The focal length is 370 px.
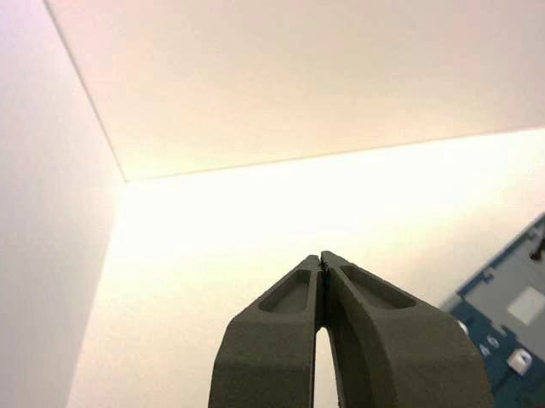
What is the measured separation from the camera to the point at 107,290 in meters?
0.570

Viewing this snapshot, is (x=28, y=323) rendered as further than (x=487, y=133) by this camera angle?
No

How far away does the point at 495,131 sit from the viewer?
709 millimetres

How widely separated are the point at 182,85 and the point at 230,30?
0.123 metres

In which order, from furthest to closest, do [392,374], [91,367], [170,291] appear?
[170,291] > [91,367] > [392,374]

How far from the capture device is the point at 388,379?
2.68 inches

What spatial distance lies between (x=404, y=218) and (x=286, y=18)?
363 millimetres

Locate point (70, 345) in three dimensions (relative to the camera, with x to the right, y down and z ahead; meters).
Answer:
(-0.255, 0.180, 0.479)

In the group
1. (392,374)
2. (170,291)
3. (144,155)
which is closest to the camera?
(392,374)

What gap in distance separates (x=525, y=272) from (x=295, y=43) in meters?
0.454

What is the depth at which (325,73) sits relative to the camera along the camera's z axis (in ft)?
2.003

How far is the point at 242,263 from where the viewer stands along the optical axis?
57.5cm

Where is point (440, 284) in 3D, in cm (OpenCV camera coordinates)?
(23.5, 11.3, 50.0)

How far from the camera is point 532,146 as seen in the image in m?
0.685

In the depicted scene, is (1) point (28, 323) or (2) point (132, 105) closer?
(1) point (28, 323)

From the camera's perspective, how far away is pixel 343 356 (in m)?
0.110

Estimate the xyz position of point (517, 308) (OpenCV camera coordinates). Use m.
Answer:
(0.269, 0.116, 0.386)

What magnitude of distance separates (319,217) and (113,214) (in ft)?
1.206

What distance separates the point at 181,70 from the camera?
0.600m

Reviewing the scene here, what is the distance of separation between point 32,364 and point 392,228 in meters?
0.500

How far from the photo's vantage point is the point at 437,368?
0.067 m

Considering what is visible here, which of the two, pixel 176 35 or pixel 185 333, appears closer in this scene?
pixel 185 333

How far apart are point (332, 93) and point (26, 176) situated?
463 mm
